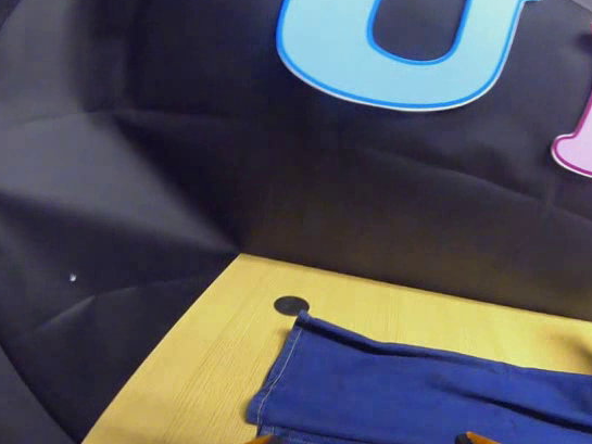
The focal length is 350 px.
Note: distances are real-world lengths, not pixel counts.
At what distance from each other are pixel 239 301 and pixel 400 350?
247mm

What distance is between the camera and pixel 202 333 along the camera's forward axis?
42.0 cm

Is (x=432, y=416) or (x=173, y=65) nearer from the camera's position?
(x=432, y=416)

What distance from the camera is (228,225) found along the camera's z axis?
1.949 feet

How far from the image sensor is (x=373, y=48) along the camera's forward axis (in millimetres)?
380

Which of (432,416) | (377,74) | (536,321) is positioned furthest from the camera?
(536,321)

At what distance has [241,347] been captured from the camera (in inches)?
15.76

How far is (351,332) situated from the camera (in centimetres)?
41.9

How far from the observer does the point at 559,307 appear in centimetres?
52.2

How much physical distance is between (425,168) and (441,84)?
13.9 cm

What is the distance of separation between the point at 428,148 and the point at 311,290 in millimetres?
307

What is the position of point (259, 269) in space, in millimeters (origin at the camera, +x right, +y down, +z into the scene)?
(-66, 93, 603)

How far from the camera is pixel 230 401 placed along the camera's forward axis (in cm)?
31.5

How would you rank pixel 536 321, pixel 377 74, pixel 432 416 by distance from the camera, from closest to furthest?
pixel 432 416, pixel 377 74, pixel 536 321

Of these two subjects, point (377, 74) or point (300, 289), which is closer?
point (377, 74)

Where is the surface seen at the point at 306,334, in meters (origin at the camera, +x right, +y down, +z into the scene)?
(0.011, 0.164, 0.427)

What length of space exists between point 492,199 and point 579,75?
0.863ft

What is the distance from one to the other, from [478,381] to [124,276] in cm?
61.1

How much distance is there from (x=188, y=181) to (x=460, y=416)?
1.767 feet

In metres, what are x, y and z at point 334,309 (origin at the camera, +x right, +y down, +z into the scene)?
(0.055, 0.148, 0.499)

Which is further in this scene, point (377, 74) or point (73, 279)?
point (73, 279)

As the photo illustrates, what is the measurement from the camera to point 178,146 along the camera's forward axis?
51.8 centimetres

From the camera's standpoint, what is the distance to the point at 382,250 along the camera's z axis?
552 mm
